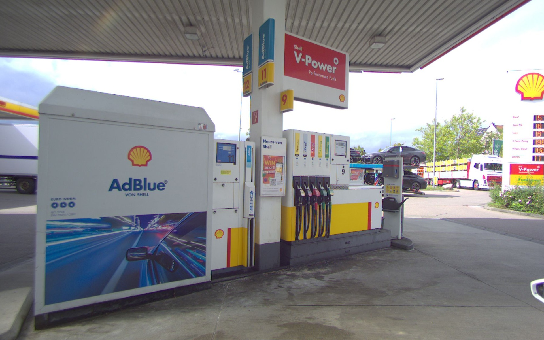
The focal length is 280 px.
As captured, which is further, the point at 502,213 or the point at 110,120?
the point at 502,213

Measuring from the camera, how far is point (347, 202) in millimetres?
5153

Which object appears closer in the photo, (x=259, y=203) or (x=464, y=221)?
(x=259, y=203)

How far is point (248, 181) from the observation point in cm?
405

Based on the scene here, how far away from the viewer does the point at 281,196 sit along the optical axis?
4.57 m

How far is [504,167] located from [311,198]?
15569 mm

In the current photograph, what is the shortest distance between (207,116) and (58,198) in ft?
5.89

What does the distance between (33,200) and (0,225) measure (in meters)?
7.23

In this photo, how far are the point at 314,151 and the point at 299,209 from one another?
3.15ft

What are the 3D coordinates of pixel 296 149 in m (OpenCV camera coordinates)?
(0.36, -0.35, 4.50)

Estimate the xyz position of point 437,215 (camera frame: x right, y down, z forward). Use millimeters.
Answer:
(6526, 1646, 11114)

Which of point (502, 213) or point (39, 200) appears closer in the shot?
point (39, 200)

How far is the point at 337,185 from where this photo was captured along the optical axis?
201 inches

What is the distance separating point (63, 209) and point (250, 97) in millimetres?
2818

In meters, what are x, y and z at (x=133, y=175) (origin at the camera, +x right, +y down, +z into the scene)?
(-1.58, 0.04, 3.12)

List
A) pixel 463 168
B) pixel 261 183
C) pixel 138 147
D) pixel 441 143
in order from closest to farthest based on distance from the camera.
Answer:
pixel 138 147, pixel 261 183, pixel 463 168, pixel 441 143

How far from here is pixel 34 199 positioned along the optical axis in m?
2.64

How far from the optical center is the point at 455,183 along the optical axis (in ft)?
117

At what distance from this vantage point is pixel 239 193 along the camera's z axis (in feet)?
13.1

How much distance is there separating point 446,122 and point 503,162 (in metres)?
49.5

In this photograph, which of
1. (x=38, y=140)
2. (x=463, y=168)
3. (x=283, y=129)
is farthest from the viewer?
(x=463, y=168)

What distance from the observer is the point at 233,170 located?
392cm

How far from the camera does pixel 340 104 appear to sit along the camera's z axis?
5276mm
